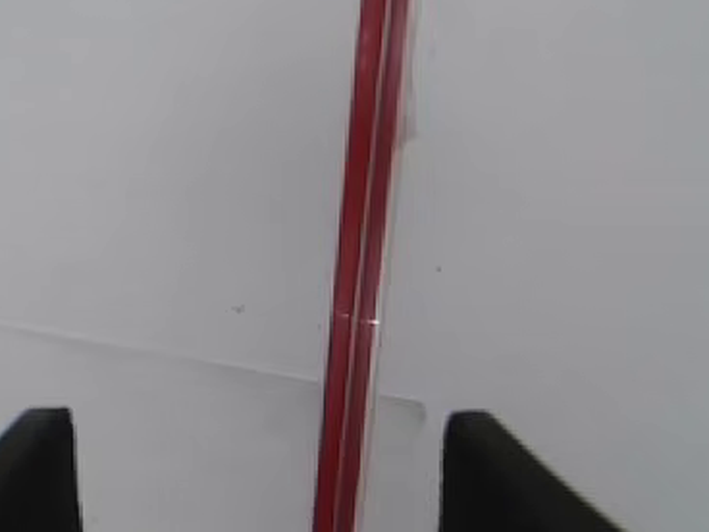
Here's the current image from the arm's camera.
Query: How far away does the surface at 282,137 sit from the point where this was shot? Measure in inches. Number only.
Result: 8.4
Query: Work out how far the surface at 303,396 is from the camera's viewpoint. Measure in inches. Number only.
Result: 9.1
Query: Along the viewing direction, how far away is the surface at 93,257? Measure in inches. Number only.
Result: 8.6
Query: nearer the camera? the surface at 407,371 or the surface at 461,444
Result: surface at 461,444
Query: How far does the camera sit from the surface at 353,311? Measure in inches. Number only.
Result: 8.9
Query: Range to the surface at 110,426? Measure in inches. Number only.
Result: 9.1
